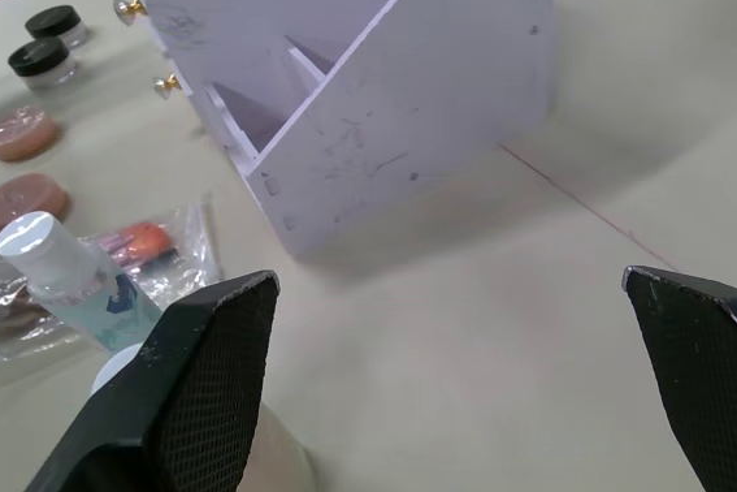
Prompt: Would the round compact near (x=42, y=61) lead if the round compact near (x=42, y=61) and the bottle near (x=74, y=279) got reeled in toward the camera together?
Response: no

Prompt: Suppose you skip the white cap near (x=34, y=242) except when it is farther from the camera than the round compact near (x=42, y=61). Do you skip the white cap near (x=34, y=242)?
Response: yes

Prompt: Which way should I slide the picture under the crop box to centre the round compact near (x=42, y=61), right or left?
Response: right

